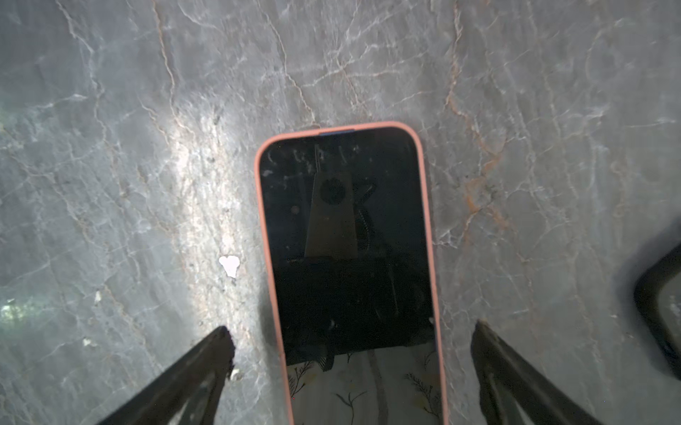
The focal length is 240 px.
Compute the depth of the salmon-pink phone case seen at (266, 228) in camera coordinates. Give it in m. 0.106m.
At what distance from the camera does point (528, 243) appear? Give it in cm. 12.7cm.
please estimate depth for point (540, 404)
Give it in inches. 2.4in.
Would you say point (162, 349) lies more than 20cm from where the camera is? No.
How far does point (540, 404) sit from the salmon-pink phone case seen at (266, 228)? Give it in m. 0.103m.
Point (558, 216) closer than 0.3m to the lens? Yes.
